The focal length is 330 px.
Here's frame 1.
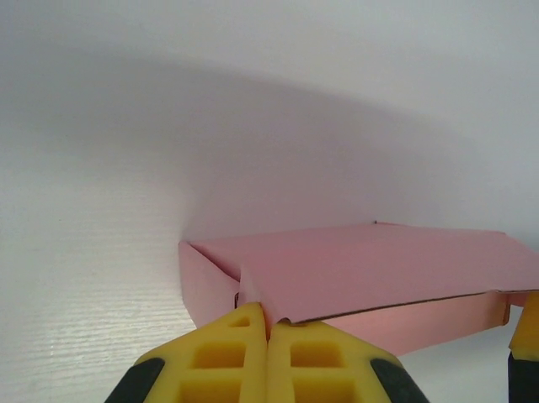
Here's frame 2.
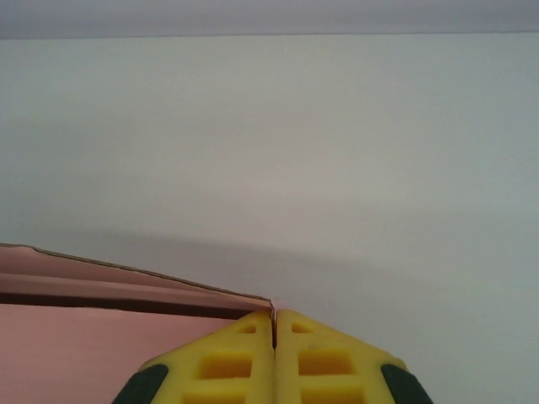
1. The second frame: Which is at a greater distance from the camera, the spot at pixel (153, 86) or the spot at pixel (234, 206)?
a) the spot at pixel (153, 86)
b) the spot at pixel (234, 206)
a) the spot at pixel (153, 86)
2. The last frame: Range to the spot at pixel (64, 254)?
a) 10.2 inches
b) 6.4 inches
a) 10.2 inches
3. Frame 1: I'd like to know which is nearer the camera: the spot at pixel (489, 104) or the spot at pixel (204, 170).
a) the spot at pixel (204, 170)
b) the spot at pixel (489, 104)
a) the spot at pixel (204, 170)
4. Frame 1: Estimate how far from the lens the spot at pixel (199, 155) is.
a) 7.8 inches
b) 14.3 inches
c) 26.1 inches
a) 7.8 inches
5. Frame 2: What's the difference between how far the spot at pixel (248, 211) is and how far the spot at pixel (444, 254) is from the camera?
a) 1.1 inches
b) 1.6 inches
b) 1.6 inches
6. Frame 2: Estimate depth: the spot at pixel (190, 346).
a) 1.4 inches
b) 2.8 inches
b) 2.8 inches
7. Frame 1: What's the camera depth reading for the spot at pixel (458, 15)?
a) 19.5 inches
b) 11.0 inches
b) 11.0 inches
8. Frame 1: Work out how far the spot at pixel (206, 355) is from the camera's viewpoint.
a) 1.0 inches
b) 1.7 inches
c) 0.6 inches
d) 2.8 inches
d) 2.8 inches
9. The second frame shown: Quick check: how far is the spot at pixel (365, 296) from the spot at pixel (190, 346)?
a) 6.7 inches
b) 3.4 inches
a) 6.7 inches
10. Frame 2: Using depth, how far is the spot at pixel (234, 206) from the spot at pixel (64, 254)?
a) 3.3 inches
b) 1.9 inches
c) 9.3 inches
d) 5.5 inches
d) 5.5 inches
